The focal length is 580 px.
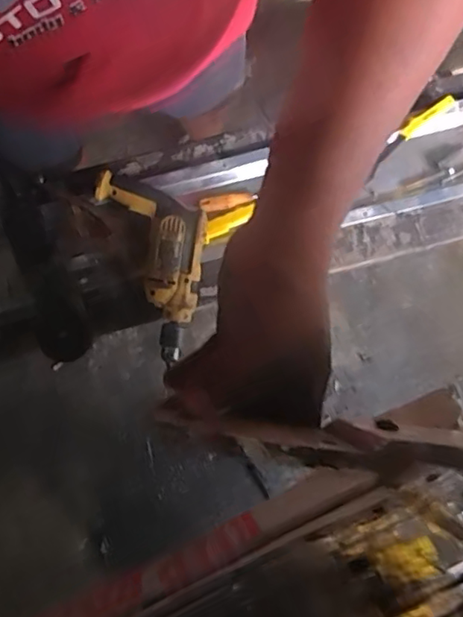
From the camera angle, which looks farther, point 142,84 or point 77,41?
point 142,84

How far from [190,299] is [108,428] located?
23.53 inches

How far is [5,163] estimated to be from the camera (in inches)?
33.33

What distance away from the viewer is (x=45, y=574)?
4.032ft

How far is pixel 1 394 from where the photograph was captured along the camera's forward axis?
53.02 inches

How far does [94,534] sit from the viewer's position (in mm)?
1287

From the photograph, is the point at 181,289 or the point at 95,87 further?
the point at 181,289

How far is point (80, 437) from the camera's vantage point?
133.2 centimetres

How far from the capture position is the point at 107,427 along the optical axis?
1.331m

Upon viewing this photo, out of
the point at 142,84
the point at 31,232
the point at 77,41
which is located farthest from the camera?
the point at 31,232

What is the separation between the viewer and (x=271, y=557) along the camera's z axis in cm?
40.0

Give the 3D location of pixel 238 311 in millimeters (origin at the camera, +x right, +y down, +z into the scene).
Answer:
(3, 1, 375)

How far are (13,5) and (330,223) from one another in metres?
0.211

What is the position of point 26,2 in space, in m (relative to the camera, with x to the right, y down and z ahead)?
(-0.103, -0.154, 0.266)

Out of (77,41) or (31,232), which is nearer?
(77,41)

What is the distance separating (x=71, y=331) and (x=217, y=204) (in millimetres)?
300

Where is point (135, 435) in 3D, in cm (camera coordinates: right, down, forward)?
(-22.5, 28.7, 132.8)

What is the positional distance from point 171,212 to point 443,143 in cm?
46.5

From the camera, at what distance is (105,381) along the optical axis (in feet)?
4.382

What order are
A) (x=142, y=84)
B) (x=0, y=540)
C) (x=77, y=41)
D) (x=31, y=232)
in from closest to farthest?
1. (x=77, y=41)
2. (x=142, y=84)
3. (x=31, y=232)
4. (x=0, y=540)

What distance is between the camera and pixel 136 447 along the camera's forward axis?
1332 millimetres

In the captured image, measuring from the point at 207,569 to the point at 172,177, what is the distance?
60.5 centimetres

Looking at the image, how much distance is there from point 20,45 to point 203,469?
119.1 cm
